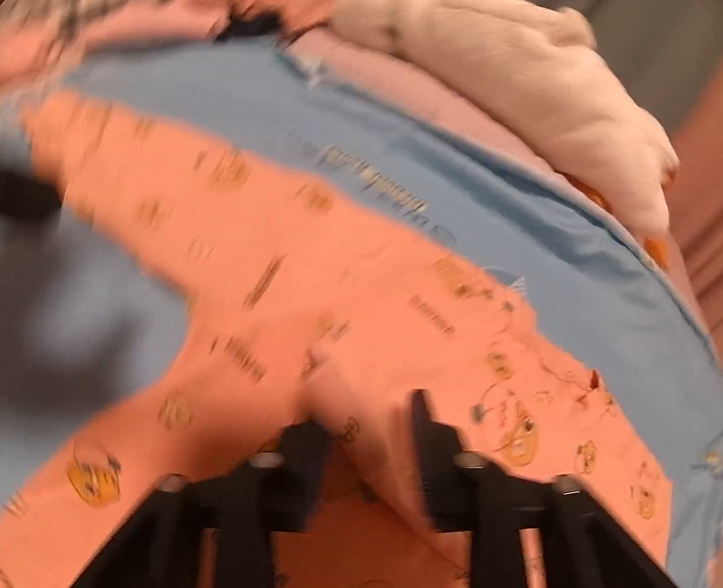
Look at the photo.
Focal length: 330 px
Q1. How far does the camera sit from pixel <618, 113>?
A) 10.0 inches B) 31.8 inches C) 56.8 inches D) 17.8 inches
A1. A) 10.0 inches

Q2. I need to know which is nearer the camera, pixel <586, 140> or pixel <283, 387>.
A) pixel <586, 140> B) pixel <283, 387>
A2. B) pixel <283, 387>

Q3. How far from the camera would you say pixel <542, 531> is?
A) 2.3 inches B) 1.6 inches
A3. A) 2.3 inches

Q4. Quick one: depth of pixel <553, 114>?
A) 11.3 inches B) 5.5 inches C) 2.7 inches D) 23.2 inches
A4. A) 11.3 inches

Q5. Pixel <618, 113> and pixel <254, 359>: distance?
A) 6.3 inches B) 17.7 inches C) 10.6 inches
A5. B) 17.7 inches

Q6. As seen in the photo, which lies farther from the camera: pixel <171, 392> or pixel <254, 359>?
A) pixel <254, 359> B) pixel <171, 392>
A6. A) pixel <254, 359>

